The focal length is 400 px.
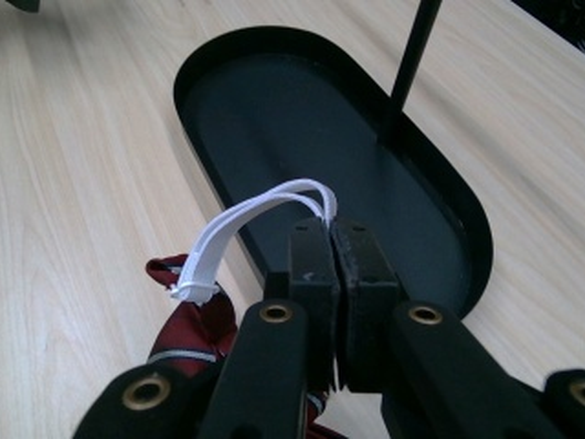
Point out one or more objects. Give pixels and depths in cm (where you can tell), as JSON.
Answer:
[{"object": "bow tie", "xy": [191, 324]}, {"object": "oval tray", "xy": [329, 138], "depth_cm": 32.6}]

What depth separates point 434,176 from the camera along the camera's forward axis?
0.300 meters

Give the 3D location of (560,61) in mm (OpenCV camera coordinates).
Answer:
(268, -159, 400)

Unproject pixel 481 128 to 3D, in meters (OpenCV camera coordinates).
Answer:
(0.163, -0.078, 0.345)

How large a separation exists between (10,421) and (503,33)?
1.730ft

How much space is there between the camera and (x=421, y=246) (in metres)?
0.279

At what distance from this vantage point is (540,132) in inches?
13.62

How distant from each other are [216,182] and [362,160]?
11.5 cm

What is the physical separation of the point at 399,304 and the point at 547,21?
167.1cm

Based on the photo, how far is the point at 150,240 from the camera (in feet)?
0.899

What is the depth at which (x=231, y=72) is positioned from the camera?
1.186ft

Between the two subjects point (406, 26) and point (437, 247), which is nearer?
point (437, 247)

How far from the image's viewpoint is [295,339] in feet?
0.212

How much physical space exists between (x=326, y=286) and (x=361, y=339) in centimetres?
1.2

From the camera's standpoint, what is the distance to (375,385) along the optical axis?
0.260 feet

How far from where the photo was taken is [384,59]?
386mm

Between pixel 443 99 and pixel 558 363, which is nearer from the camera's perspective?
pixel 558 363

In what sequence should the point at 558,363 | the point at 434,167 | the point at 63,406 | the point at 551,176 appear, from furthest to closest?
1. the point at 551,176
2. the point at 434,167
3. the point at 558,363
4. the point at 63,406
